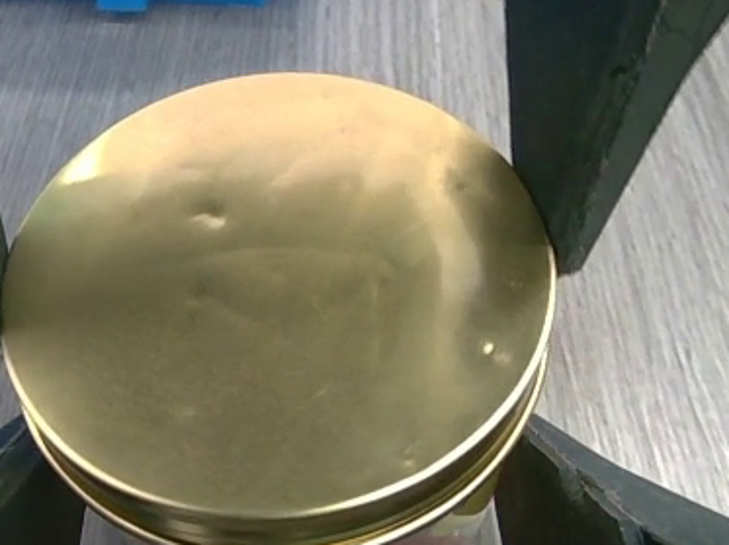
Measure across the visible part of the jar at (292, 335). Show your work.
Physical span: about 7.9 cm
Endpoints: (107, 521), (486, 142)
Apparent span = sqrt((486 - 107)^2 + (521 - 142)^2) = 536 px
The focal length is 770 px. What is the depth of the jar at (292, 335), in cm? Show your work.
Distance = focal length * physical span / apparent span = 770 * 7.9 / 536 = 11.3 cm
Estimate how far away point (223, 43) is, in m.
0.25
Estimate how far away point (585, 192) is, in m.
0.10
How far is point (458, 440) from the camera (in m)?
0.09
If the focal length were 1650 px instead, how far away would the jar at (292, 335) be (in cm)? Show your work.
Distance = focal length * physical span / apparent span = 1650 * 7.9 / 536 = 24.3 cm
